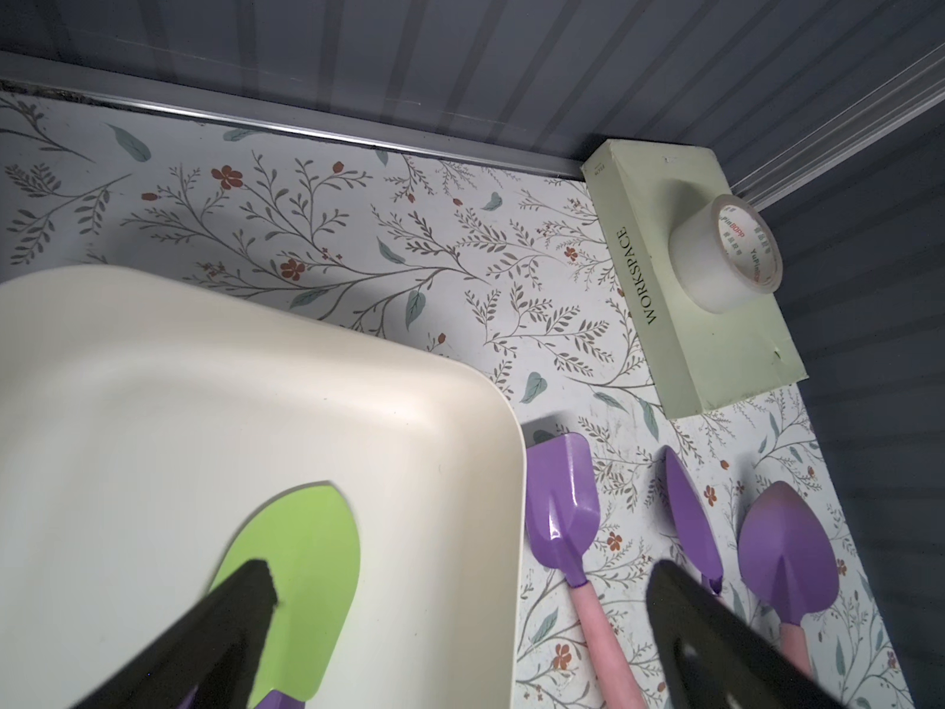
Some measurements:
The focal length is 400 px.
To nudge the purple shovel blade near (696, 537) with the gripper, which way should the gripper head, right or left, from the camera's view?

right

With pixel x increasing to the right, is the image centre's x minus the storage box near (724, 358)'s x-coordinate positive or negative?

negative

